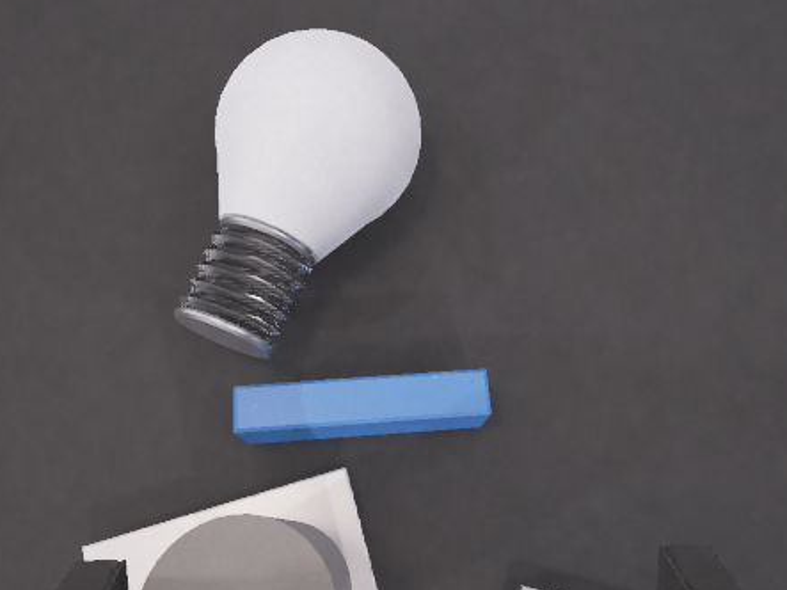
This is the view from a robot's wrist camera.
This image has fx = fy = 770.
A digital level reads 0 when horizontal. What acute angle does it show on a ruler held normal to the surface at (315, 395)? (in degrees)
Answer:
90
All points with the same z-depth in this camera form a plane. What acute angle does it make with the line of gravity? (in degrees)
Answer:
73
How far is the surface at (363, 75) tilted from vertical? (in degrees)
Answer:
62
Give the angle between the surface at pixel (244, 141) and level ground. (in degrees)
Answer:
42
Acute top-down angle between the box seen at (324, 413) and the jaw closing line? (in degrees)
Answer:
3
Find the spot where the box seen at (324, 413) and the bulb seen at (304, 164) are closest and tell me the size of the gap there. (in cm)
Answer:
0.6
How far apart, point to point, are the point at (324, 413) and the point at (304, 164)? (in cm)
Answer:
5.7
